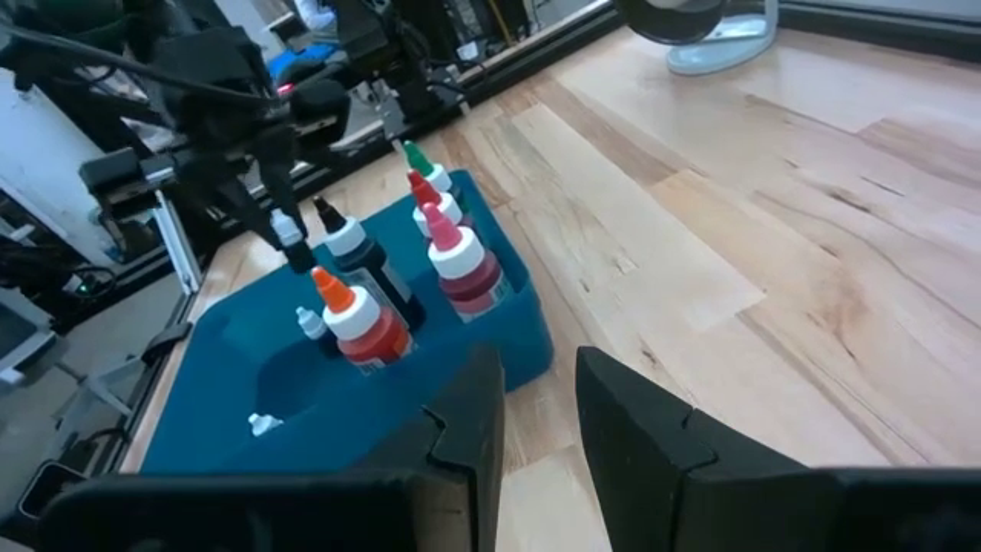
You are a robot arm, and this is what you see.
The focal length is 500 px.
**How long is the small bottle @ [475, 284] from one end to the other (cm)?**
6.3 cm.

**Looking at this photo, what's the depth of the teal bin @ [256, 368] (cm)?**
41.7 cm.

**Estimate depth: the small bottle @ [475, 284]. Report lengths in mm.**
256 mm.

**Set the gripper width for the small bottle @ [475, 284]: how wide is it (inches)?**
1.0 in.

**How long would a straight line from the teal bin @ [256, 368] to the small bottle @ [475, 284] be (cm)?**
25.9 cm.

